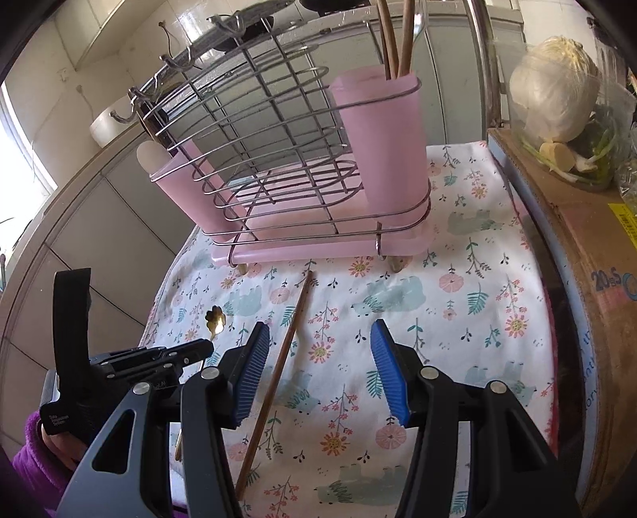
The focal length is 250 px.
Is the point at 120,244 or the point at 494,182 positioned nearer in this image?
the point at 494,182

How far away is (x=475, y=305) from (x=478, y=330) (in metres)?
0.023

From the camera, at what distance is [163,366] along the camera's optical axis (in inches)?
5.62

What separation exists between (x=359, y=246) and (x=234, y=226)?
154 millimetres

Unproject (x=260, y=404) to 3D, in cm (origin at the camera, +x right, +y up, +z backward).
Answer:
(-5.3, -12.8, -19.1)

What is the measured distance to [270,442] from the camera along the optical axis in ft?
0.543

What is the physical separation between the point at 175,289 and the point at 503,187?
47.6cm

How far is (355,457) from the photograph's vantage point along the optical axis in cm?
14.0

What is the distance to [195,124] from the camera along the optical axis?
813 mm

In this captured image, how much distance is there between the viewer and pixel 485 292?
177 mm

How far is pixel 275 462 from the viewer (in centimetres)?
15.2

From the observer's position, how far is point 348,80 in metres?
0.134

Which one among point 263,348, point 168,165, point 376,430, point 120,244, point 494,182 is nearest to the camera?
point 263,348

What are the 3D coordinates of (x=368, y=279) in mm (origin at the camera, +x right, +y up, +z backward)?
(47, -16, -234)

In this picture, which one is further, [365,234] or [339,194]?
[339,194]

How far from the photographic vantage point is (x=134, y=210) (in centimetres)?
77.9

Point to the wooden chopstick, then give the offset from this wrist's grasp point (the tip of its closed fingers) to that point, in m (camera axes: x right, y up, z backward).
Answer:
[286, 351], offset (-0.032, -0.045, -0.085)

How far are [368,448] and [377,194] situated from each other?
19.7cm
